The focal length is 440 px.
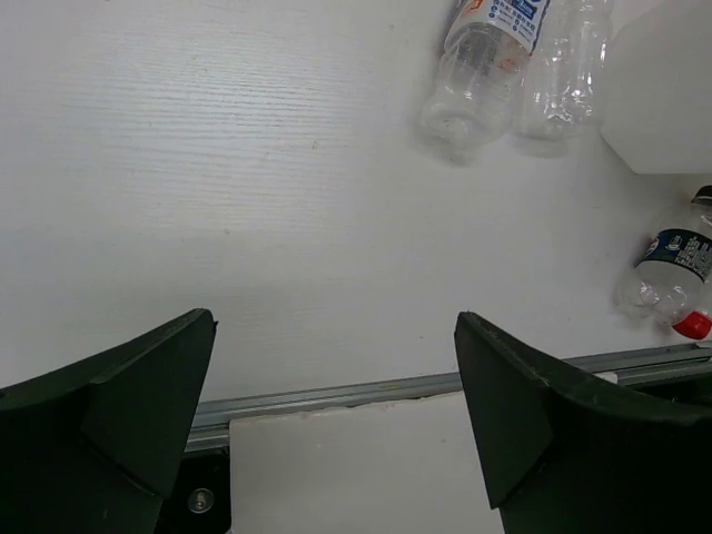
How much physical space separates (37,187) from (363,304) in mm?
253

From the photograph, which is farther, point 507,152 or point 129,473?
point 507,152

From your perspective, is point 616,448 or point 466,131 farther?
point 466,131

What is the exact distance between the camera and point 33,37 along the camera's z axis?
0.285 meters

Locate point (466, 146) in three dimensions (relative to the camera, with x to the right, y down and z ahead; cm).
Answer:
(10.6, -11.2, 38.9)

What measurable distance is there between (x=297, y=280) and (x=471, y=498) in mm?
274

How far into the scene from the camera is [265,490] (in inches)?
14.02

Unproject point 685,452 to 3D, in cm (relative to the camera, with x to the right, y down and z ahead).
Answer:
(3.8, 2.0, 4.9)

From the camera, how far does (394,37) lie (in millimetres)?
360

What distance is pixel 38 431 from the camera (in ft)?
0.221

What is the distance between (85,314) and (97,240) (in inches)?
2.09

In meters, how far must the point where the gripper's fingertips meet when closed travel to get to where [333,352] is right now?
0.226

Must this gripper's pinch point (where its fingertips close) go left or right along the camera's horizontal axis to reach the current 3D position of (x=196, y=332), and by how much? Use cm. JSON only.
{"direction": "left", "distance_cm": 4.1}

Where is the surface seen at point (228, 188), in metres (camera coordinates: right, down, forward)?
(-0.090, -0.063, 0.332)

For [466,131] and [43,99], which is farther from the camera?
[466,131]

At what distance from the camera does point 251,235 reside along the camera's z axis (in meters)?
0.340

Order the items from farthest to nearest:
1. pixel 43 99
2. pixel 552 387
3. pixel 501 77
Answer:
1. pixel 501 77
2. pixel 43 99
3. pixel 552 387

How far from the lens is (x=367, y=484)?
1.261 feet

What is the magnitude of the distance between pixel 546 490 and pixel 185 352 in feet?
0.320

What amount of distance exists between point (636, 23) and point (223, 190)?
411 mm

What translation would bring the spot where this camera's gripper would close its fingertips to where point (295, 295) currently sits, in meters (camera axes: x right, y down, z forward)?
(-0.037, 0.003, 0.206)

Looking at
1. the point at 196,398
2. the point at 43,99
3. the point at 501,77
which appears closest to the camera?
the point at 196,398

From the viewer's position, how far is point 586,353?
0.458m

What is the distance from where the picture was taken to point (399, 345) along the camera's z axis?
0.388 meters

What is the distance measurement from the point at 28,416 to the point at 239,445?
0.307 meters

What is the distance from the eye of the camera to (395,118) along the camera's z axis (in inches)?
14.47

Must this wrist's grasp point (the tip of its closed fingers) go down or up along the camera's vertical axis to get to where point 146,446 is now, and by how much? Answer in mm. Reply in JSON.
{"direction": "down", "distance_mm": 25}
